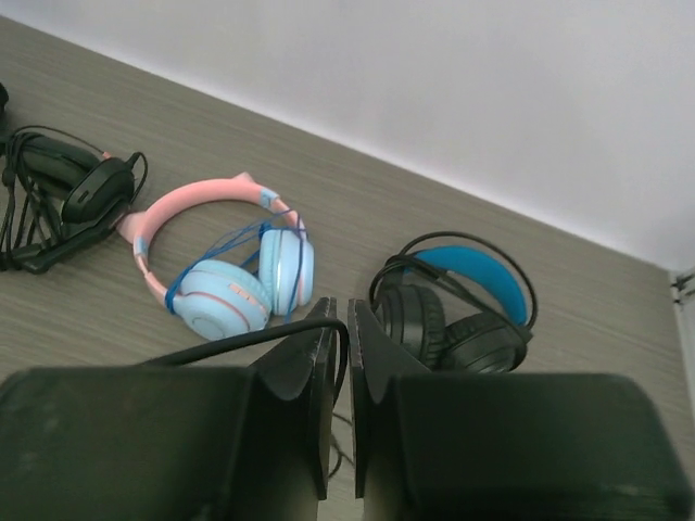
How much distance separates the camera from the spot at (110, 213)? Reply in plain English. From the viewpoint of this photo, the spot at (110, 213) is 44.3 cm away.
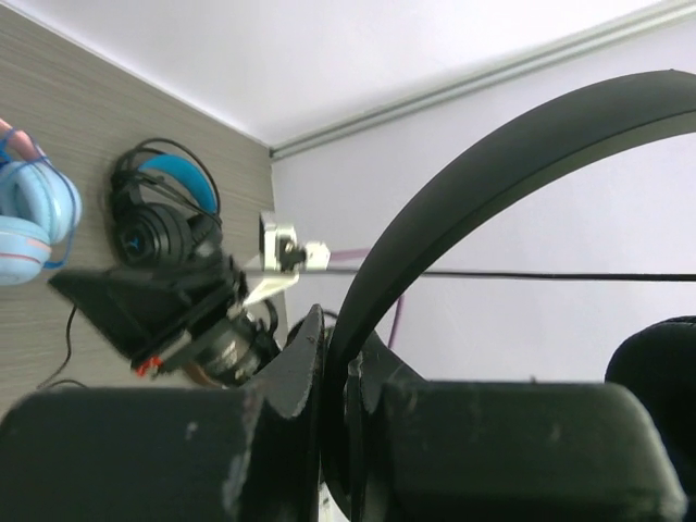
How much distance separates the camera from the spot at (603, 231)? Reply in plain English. From the viewpoint of this photo, the spot at (603, 231) is 72.9 cm away.
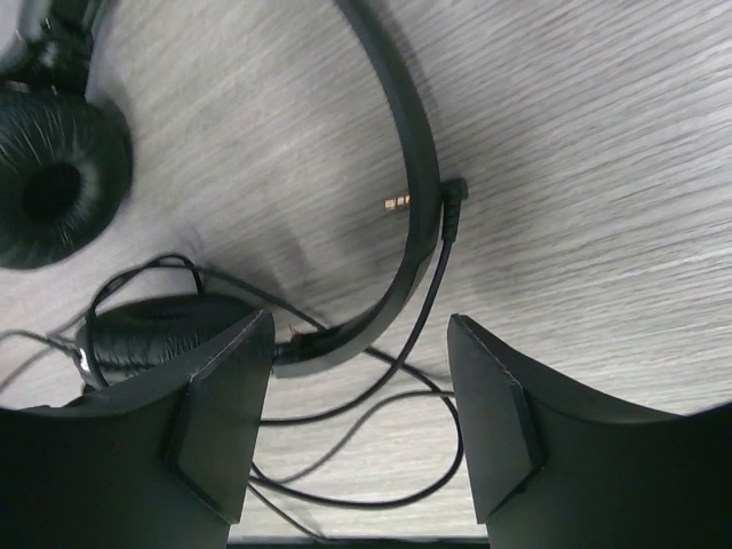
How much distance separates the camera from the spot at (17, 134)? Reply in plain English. From the viewpoint of this photo, the spot at (17, 134) is 14.6 cm away.
